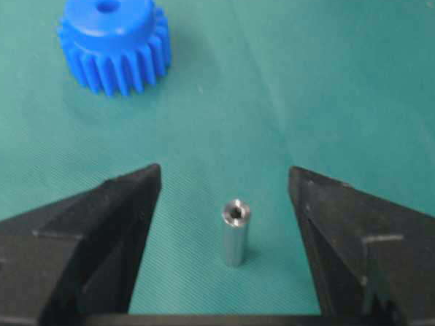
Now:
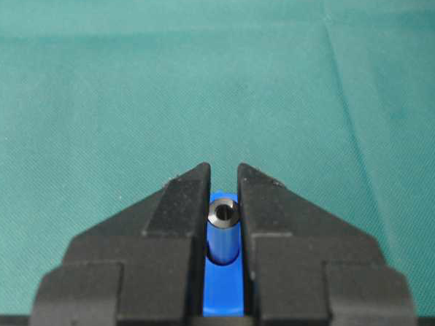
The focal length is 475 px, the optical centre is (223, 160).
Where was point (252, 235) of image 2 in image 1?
on the gripper
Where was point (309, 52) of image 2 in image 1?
out of view
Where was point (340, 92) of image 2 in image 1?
out of view
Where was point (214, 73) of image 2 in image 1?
out of view
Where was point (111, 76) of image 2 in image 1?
out of view
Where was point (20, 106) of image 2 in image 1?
out of view
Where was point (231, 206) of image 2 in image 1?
moved
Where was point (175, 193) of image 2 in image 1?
on the gripper
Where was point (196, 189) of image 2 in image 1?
on the gripper
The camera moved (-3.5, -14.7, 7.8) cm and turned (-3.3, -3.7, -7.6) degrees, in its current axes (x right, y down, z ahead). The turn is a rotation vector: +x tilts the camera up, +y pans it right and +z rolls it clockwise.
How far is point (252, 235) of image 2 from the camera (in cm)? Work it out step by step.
In image 1: it moves with the camera, so can't triangulate
Estimated depth ~ 10.3 cm
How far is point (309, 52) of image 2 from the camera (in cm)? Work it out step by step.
In image 1: out of view, so can't triangulate
Estimated depth ~ 29.6 cm
